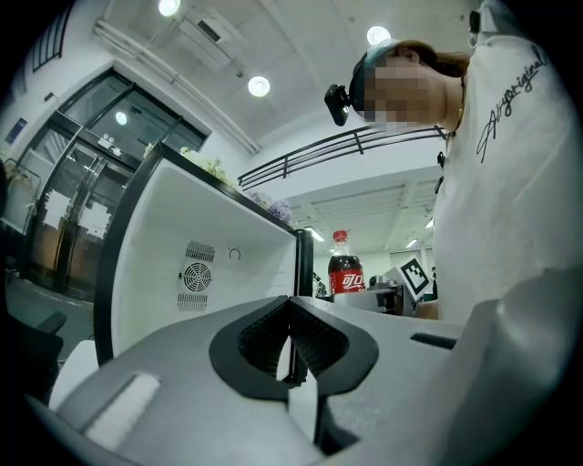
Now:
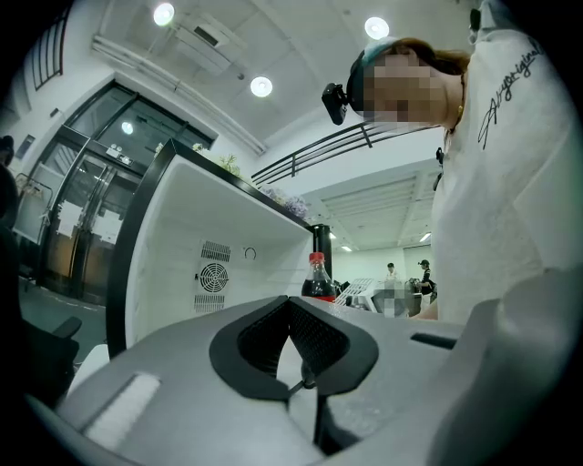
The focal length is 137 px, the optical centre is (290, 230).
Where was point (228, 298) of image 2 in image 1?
[210, 297]
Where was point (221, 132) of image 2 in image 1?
[215, 129]
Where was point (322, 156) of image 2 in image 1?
[314, 159]
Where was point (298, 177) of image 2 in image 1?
[289, 178]
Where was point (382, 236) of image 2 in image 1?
[369, 240]
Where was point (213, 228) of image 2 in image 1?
[198, 229]
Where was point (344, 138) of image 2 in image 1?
[337, 143]
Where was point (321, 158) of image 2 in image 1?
[313, 162]
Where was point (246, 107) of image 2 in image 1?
[242, 106]
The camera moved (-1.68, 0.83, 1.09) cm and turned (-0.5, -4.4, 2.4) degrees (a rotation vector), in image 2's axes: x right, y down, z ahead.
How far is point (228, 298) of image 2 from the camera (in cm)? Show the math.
Same point in image 1: (210, 297)
Lens distortion: too large to triangulate
Estimated depth ≈ 37.0 cm
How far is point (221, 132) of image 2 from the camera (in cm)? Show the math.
Same point in image 1: (215, 129)
Lens distortion: too large to triangulate
Estimated depth ≈ 321.1 cm
